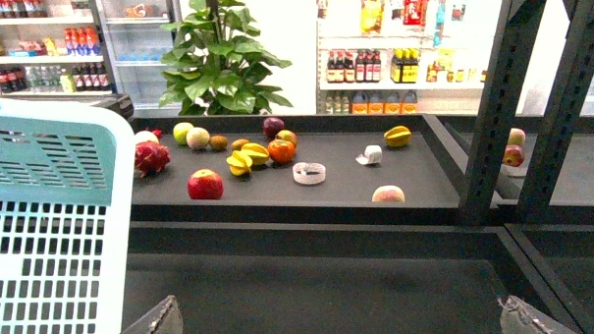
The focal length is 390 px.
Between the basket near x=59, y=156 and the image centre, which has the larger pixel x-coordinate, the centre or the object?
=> The centre
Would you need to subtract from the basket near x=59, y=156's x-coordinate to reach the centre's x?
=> No
